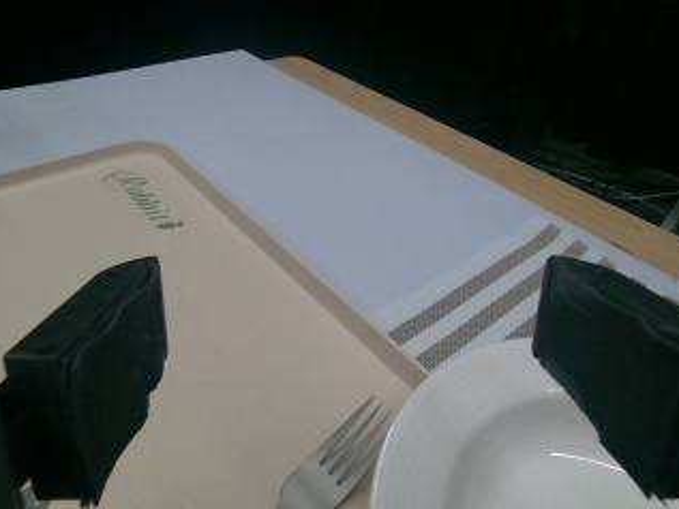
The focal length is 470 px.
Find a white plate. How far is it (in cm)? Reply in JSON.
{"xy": [493, 445], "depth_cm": 20.9}
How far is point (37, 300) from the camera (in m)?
0.29
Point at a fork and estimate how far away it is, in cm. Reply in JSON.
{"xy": [328, 473], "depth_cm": 21.2}
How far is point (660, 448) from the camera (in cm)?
6.5
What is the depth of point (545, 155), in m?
1.72
